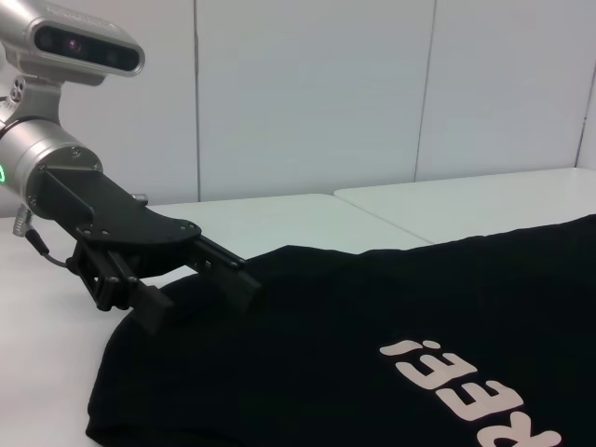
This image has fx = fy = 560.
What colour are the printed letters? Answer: The letters are pale pink.
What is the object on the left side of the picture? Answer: It is a robot arm with a gripper and a camera mounted on it.
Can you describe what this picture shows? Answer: A robot arm with a two-fingered gripper reaches over a dark piece of fabric with printed letters, which lies on a white surface in front of pale wall panels.
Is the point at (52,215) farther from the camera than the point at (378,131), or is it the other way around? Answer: The point at (378,131)
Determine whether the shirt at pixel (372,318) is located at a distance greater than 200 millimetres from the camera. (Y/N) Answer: Y
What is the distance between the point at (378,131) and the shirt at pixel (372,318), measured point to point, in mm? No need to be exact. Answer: 521 millimetres
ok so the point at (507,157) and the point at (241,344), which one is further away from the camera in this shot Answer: The point at (507,157)
